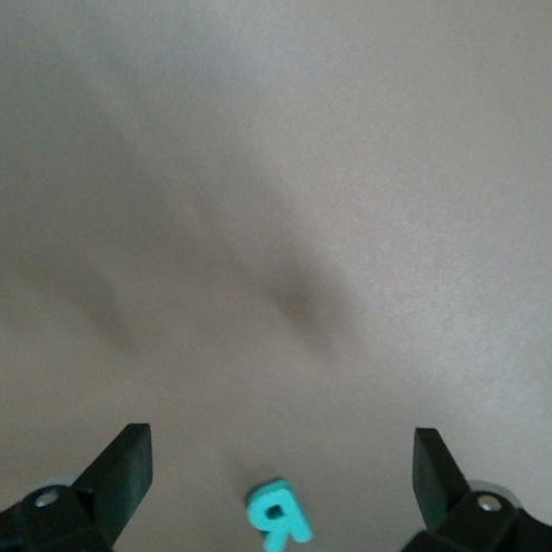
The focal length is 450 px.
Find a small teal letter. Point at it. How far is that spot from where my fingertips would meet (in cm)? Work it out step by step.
Where the fingertips would meet: at (283, 449), depth ≈ 16.4 cm
Small teal letter: at (276, 514), depth ≈ 22.7 cm
Ahead = object depth - fingertip depth = 22.7 - 16.4 = 6.3 cm
Right of the fingertips ≈ -0.8 cm
Down from the fingertips ≈ 5.8 cm
Total distance = √(ahead² + right² + down²) = √(6.3² + (-0.8)² + 5.8²) = 8.6 cm
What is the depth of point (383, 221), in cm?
20.7
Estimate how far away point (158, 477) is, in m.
0.227
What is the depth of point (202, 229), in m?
0.204
